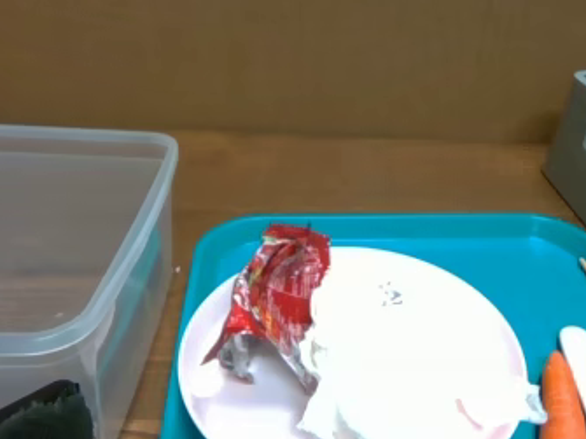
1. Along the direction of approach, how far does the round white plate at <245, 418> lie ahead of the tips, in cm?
About 13.8 cm
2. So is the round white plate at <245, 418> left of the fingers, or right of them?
Left
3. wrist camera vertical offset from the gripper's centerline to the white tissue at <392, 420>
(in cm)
Down: 11.6 cm
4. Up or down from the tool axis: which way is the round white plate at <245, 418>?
Down
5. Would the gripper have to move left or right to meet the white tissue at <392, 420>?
Right
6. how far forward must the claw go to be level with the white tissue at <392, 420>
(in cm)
About 10.9 cm
